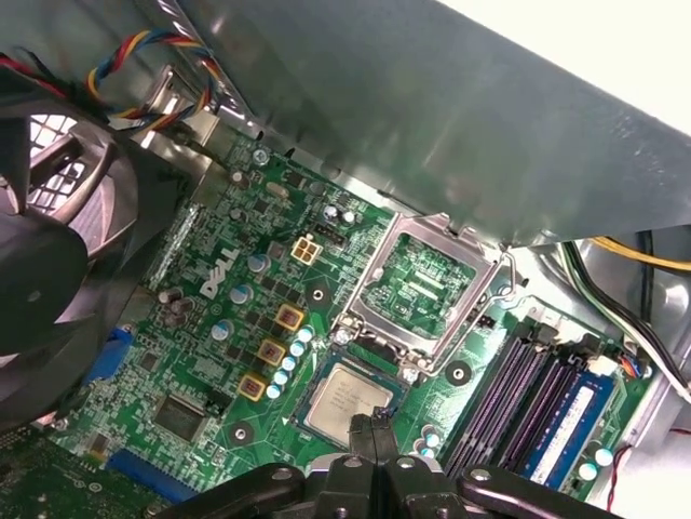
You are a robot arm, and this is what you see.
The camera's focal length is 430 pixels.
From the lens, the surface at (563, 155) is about 3.3 inches away.
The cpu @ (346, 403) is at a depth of 7.7 inches.
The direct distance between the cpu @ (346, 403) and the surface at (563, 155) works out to 5.8 inches.
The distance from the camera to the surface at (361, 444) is 5.3 inches.
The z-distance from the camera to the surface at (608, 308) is 7.6 inches.
